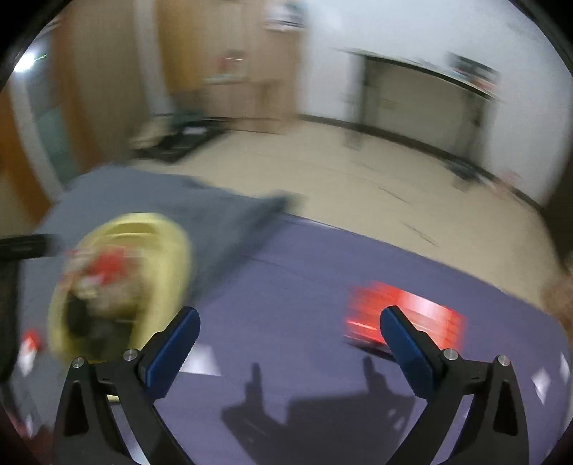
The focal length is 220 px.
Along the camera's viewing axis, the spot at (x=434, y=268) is 27 cm out.
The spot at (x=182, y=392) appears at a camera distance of 20 cm.
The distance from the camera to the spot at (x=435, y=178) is 112 cm.
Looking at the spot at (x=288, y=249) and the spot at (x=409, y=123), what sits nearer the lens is the spot at (x=288, y=249).
